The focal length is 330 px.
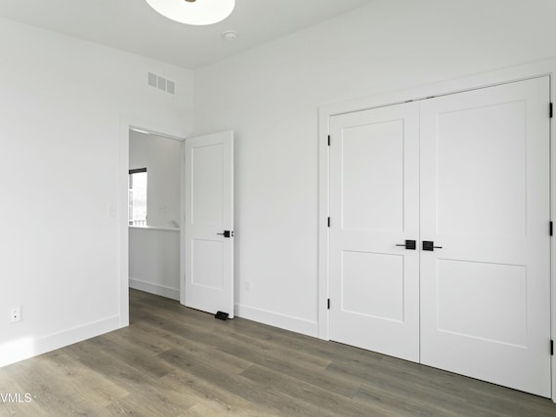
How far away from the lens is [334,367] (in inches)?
100

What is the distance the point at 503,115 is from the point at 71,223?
12.1 ft

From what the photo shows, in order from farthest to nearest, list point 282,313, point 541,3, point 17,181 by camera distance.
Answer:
point 282,313, point 17,181, point 541,3

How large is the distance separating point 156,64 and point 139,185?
2.29 meters

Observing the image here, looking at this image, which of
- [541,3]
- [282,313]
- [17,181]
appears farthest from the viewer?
[282,313]

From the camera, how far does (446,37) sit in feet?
8.22

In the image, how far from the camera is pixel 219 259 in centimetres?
375

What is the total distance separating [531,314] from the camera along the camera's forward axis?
2219 mm

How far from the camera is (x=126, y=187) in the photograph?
3.46m

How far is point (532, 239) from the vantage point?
2.20 meters

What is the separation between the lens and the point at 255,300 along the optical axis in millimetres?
3591

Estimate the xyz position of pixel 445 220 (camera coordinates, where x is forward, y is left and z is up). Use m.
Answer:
(2.52, -1.28, -0.09)

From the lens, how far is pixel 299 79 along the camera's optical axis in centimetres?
326

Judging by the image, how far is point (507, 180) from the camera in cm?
229

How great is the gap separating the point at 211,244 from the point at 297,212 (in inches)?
46.7

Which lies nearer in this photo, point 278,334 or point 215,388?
point 215,388

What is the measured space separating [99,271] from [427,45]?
3610 mm

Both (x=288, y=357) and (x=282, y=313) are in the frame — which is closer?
(x=288, y=357)

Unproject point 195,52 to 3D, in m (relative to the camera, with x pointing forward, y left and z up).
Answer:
(3.62, 0.91, 1.74)

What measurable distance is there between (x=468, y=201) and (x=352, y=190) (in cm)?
91

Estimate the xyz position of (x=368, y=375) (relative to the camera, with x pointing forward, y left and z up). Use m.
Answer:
(2.43, -0.67, -1.24)

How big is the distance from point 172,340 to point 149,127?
7.52ft

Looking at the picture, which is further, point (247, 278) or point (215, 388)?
point (247, 278)
